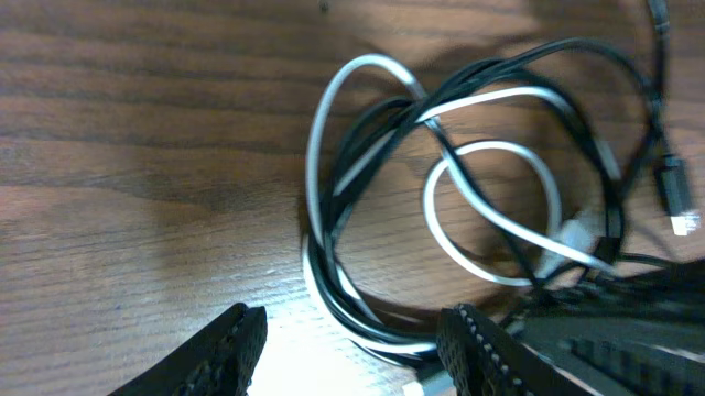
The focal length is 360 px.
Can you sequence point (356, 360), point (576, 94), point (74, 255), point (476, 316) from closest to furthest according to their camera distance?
point (476, 316), point (74, 255), point (356, 360), point (576, 94)

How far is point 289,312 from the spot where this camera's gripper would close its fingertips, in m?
0.052

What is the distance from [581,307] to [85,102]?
0.175m

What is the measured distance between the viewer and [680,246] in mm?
201

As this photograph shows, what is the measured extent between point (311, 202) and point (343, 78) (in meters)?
0.050

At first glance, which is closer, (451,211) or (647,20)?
(451,211)

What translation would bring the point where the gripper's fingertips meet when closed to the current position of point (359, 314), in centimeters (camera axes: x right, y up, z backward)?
(0.3, -1.3, -4.8)

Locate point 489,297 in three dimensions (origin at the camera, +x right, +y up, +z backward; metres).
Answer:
(0.063, -0.046, -0.166)

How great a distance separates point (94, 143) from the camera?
117 millimetres

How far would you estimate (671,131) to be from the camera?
0.193 metres

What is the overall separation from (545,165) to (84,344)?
0.659 ft

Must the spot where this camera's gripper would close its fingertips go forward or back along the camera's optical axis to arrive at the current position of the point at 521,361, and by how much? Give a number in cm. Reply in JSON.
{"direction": "back", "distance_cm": 3.1}

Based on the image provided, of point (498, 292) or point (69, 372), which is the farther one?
point (498, 292)

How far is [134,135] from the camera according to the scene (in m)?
0.120

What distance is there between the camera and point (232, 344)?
71 mm

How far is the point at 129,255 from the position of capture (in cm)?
12.2

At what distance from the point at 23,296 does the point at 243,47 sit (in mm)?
110

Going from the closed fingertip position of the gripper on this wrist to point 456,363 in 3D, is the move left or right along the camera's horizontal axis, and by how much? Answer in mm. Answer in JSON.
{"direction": "right", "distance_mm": 22}

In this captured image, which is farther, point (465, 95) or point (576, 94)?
point (576, 94)

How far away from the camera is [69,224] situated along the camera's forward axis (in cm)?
11.7

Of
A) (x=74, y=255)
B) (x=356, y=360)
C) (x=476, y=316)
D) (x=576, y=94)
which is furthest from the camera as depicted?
(x=576, y=94)

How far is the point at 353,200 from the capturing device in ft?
0.462

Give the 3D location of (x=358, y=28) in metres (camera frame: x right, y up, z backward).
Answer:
(0.001, 0.067, -0.140)

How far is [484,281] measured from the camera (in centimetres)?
16.4

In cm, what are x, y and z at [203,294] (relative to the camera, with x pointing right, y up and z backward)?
(-5.5, -3.5, -13.0)

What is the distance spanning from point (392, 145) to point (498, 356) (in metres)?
0.093

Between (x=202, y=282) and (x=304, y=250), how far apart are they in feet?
0.127
